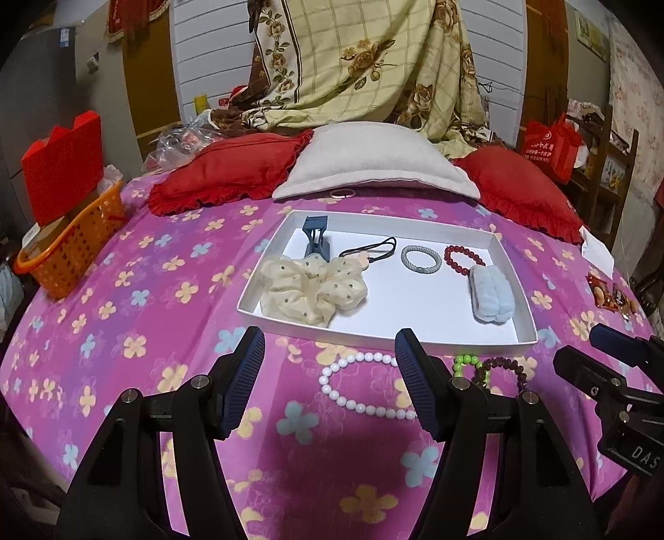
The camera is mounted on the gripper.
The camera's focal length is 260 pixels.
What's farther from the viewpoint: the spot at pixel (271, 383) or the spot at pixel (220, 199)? spot at pixel (220, 199)
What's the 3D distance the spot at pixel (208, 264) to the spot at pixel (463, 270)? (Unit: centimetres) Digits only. 37.4
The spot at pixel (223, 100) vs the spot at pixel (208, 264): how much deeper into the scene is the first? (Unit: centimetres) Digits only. 55.1
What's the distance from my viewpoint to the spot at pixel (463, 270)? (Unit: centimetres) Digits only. 32.4
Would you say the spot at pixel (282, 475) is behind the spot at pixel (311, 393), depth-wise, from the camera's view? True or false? false
